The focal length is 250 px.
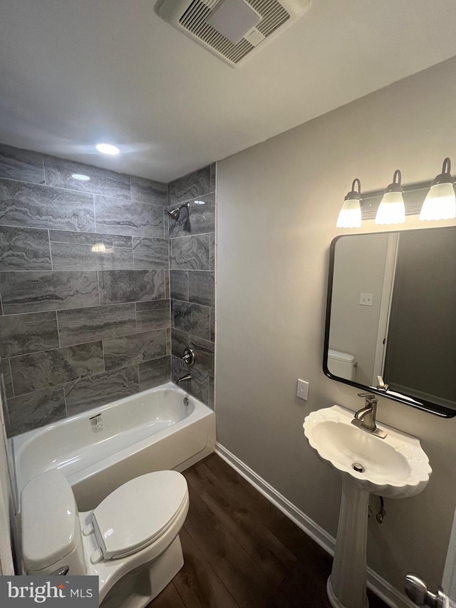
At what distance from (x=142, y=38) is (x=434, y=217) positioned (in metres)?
1.25

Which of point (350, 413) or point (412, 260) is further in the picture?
point (350, 413)

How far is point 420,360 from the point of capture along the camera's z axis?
1.10 meters

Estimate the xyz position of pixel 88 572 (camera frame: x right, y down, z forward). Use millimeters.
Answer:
(-596, 1146, 1051)

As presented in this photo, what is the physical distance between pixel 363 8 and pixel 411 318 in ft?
3.70

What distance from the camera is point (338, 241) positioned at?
1291mm

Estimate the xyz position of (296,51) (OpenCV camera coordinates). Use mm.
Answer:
(257, -944, 919)

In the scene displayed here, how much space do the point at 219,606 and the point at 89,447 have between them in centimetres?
153

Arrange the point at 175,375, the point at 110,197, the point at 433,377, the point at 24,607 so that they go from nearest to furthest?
the point at 24,607
the point at 433,377
the point at 110,197
the point at 175,375

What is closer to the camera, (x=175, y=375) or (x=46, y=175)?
(x=46, y=175)

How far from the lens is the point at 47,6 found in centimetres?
77

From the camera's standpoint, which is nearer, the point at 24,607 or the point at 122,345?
the point at 24,607

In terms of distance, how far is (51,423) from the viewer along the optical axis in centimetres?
204

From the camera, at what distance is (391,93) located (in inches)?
42.2

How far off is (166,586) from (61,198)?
259 centimetres

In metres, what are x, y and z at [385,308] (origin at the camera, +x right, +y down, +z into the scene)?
(0.77, 0.02, 1.20)

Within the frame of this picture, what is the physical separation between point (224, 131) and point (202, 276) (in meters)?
1.08

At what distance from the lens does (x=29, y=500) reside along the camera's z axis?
1016mm

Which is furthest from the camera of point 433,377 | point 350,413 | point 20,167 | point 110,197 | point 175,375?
point 175,375

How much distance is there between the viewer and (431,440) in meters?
1.07

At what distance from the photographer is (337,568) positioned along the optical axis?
1216 mm

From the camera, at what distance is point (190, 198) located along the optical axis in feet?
7.29

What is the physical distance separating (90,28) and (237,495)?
263cm
